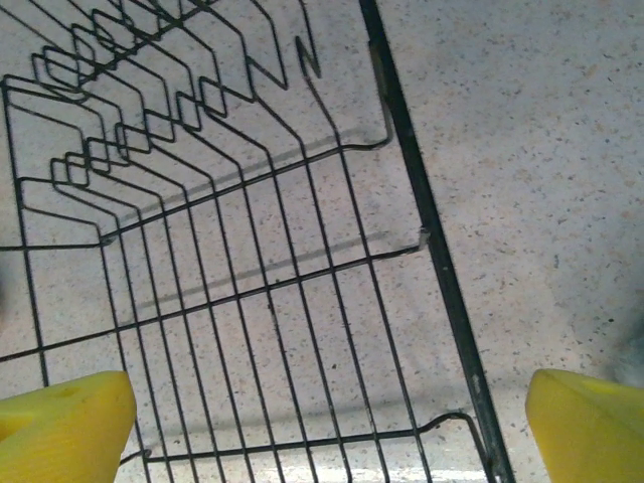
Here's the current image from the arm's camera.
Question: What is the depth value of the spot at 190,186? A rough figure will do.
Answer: 33 cm.

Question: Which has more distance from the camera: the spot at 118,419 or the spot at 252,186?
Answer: Looks like the spot at 252,186.

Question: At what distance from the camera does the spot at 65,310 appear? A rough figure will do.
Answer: It's 39 cm away.

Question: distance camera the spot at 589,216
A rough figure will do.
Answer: Roughly 23 cm.

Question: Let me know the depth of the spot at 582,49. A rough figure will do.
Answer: Depth: 23 cm.

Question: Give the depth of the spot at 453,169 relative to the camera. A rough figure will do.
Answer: I'd estimate 25 cm.

